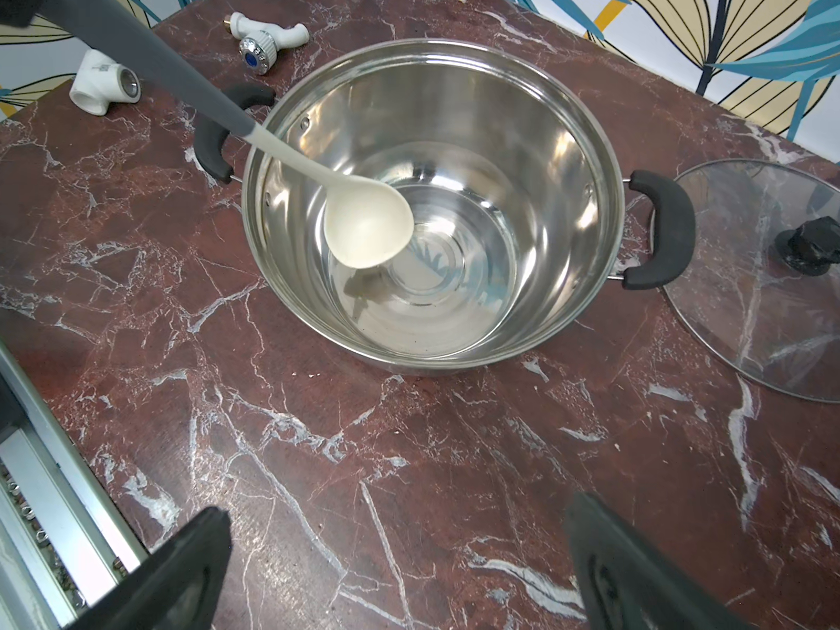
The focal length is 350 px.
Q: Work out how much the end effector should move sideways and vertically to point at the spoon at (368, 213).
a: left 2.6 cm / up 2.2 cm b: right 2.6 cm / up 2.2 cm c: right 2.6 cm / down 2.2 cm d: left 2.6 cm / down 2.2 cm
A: a
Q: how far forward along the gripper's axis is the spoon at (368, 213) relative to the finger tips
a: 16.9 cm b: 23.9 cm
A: b
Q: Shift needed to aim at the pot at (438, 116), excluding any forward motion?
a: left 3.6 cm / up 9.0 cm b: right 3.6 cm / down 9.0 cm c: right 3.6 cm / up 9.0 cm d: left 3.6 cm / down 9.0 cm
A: c
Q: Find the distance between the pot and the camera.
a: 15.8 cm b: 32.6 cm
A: b
